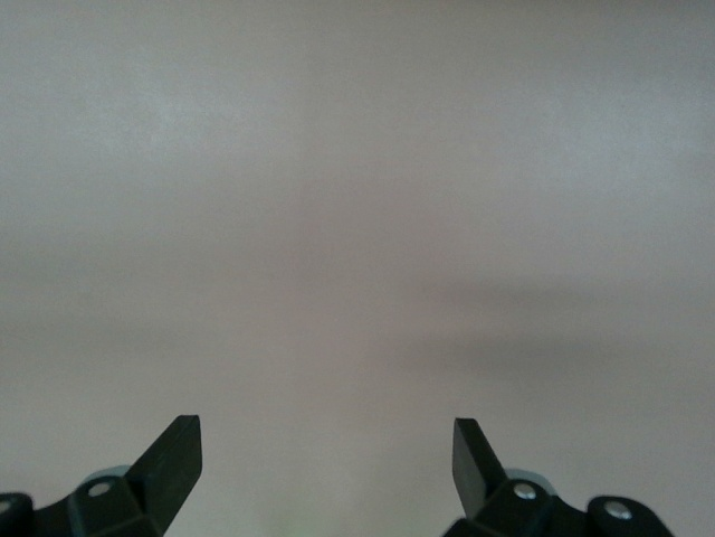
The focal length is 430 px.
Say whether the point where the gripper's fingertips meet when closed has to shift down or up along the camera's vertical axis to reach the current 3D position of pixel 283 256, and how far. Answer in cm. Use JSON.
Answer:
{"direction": "up", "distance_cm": 7.7}

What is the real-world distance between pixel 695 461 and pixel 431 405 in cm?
39.0

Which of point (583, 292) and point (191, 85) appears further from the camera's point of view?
point (583, 292)

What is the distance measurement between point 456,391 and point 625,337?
0.778ft

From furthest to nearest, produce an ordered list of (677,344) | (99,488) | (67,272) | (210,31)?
1. (677,344)
2. (67,272)
3. (210,31)
4. (99,488)

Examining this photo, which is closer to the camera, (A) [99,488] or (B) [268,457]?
(A) [99,488]

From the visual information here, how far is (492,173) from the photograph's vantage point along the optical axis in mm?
533

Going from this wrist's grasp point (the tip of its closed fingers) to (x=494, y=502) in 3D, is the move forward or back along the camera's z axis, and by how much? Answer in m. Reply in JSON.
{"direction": "back", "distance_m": 0.062}

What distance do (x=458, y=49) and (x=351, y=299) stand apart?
32.7cm

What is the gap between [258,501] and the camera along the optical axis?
610mm

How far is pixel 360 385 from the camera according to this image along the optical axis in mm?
580

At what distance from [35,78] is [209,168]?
22.1 cm

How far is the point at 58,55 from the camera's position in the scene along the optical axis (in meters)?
0.496

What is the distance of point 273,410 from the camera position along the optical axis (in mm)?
584

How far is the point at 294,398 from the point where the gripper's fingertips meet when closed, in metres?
0.440

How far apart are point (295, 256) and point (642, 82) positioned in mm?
473

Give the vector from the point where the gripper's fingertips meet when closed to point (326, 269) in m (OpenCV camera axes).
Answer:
(-0.032, -0.061, 0.387)

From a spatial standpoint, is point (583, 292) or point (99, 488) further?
point (583, 292)

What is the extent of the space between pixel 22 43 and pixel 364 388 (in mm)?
582

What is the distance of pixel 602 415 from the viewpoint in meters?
0.595

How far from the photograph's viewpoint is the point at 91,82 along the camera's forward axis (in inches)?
19.79

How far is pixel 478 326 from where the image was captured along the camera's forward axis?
56.9 cm

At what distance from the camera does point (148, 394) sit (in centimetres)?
57.6

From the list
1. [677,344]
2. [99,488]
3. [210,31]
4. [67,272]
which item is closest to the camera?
[99,488]

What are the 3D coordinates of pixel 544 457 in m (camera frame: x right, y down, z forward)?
(0.259, 0.263, 0.604)

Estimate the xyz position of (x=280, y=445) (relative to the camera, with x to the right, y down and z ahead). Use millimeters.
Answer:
(-109, 242, 594)

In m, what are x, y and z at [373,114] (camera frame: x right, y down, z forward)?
(0.016, -0.186, 0.517)
